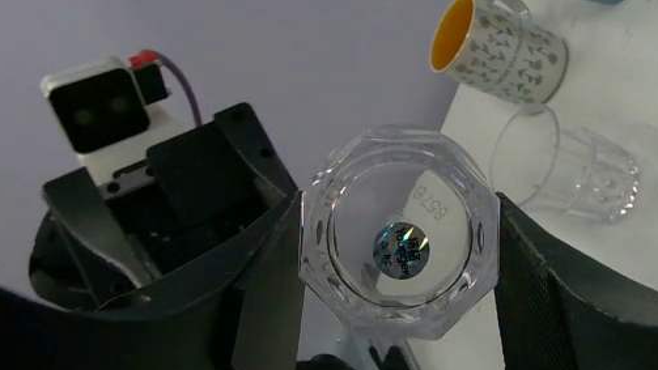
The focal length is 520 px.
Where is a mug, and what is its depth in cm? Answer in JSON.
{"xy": [489, 46], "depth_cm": 49.3}
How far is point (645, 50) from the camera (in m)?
0.44
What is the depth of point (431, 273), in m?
0.12
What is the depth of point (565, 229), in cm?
45.4
